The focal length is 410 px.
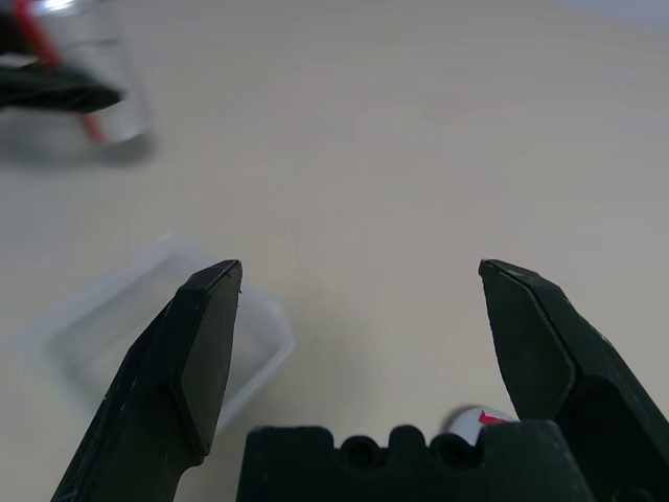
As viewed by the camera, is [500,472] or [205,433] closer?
[500,472]

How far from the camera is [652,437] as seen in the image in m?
0.064

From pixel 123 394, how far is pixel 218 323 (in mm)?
31

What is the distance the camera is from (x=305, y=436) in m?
0.062

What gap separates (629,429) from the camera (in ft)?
0.222

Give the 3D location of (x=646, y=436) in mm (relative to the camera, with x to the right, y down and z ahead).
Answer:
(51, 29, 65)

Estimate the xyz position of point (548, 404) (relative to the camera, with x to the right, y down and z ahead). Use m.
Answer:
(0.045, 0.031, 0.084)

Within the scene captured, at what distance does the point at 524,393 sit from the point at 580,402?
0.018 meters

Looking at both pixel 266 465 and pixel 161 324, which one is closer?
pixel 266 465

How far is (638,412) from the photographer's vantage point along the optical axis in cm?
6.7

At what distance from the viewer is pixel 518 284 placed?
0.327 ft

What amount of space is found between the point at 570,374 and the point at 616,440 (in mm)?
12

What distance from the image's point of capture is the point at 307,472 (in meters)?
0.057

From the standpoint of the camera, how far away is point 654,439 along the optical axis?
64mm

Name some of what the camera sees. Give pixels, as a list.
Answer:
- box (117, 322)

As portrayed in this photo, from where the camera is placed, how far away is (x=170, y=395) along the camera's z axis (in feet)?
0.249

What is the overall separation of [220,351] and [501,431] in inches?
2.58
